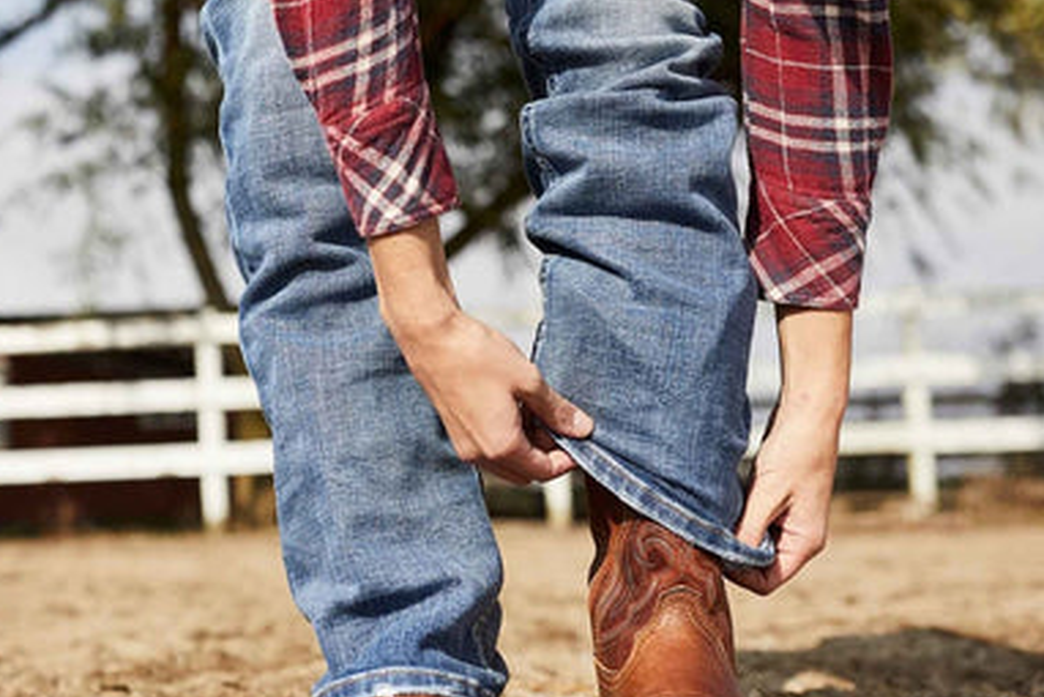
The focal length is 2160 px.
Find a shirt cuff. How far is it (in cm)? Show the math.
Location: (394, 168)
Edges: (389, 102), (397, 230)
Apparent span = √((397 − 389)² + (230 − 102)²) = 128 px
Physical span ≈ 6.8 cm
Distance from the camera = focal length × physical span / apparent span = 2160 × 6.8 / 128 = 114.8 cm
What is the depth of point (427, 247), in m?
1.141
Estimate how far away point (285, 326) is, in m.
1.217
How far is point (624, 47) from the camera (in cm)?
120.8
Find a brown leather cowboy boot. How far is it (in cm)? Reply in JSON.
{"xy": [673, 679], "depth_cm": 117.7}
